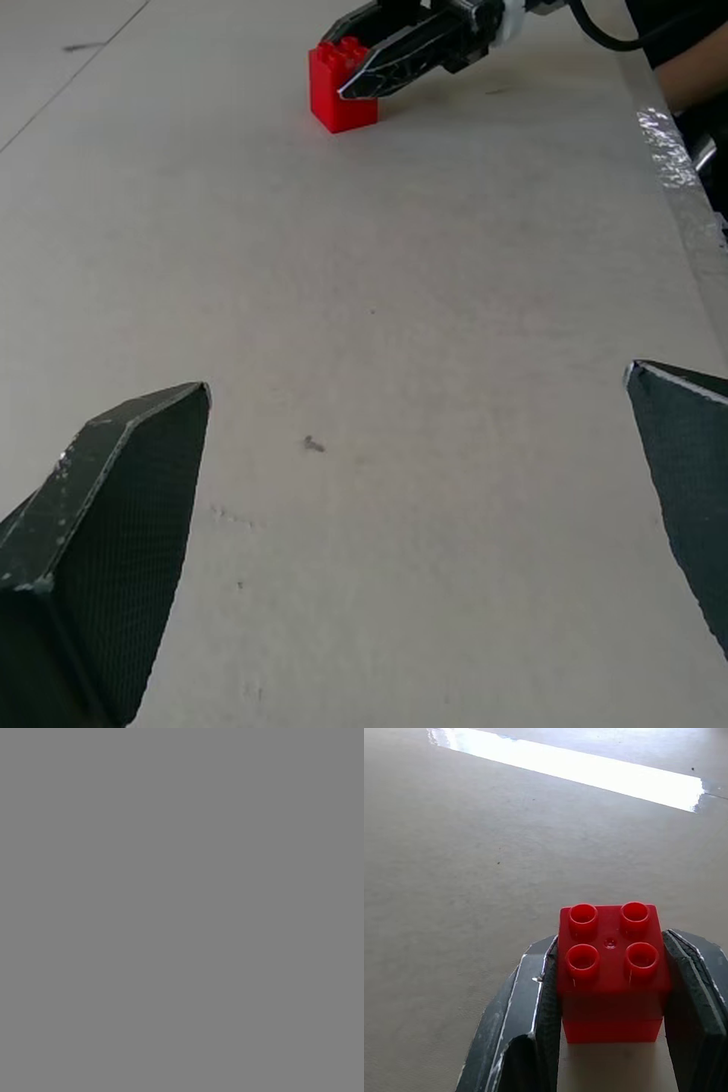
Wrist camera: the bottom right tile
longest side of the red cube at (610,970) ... 4 cm
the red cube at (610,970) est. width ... 3 cm
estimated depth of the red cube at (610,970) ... 8 cm
